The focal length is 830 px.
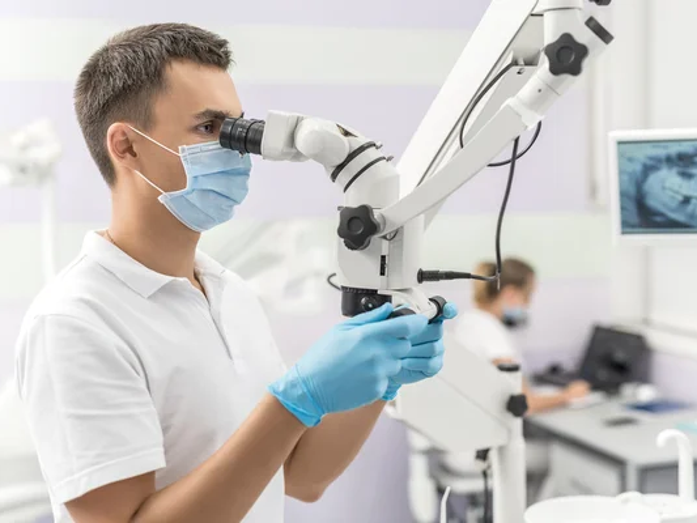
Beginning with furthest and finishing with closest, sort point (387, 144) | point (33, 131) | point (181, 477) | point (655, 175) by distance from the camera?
point (387, 144)
point (33, 131)
point (655, 175)
point (181, 477)

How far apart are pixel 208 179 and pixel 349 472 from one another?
216 cm

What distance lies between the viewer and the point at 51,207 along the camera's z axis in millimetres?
2561

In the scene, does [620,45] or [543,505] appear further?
[620,45]

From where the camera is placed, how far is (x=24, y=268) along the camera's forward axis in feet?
9.08

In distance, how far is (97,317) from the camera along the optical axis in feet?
3.54

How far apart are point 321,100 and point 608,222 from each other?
136 cm

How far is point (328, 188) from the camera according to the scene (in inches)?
120

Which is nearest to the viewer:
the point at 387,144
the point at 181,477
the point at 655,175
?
the point at 181,477

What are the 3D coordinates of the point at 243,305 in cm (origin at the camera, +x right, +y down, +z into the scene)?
(-17, 7, 135)

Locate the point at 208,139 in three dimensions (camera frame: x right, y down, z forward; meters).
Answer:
(-0.20, -0.17, 1.16)

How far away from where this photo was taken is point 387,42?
308 centimetres

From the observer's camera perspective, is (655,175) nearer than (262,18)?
Yes

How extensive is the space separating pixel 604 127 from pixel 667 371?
1029 mm

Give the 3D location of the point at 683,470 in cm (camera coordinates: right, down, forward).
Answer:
(56, 35, 138)

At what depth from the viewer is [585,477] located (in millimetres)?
2781

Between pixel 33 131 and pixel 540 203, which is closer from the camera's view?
pixel 33 131

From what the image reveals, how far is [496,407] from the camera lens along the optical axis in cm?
135

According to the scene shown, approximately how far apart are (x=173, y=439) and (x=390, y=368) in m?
0.32

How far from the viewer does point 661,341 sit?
3.31 meters

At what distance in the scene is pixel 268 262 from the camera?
299 cm

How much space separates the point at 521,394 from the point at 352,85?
193 centimetres

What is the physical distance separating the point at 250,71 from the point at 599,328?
175 cm
